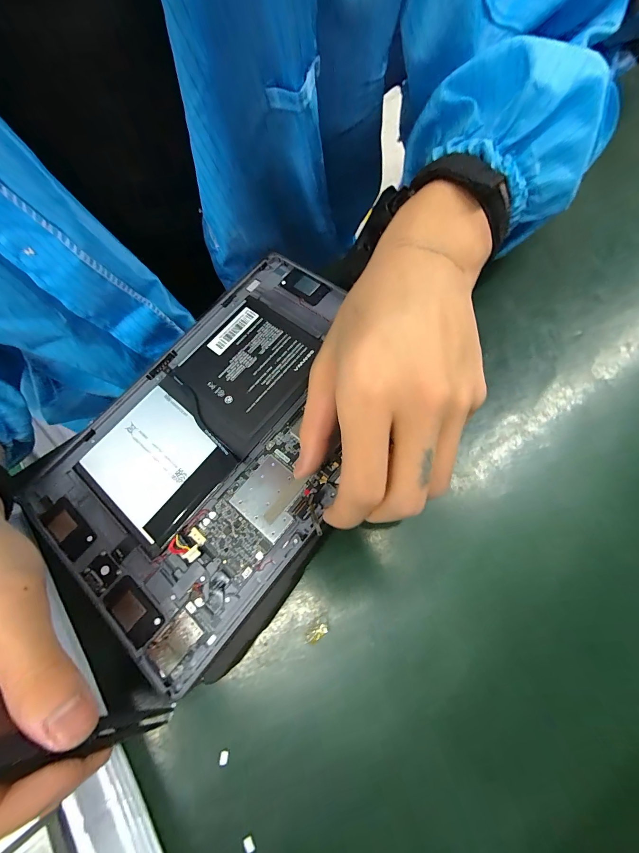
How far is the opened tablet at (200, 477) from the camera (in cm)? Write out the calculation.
Edges: (48, 566), (344, 295)
True size ≈ 27.0 cm
Apparent size = √((344 - 48)² + (566 - 295)²) = 401 px
Focal length ≈ 330 px
Distance = focal length × true size / apparent size = 330 × 27.0 / 401 = 22.2 cm
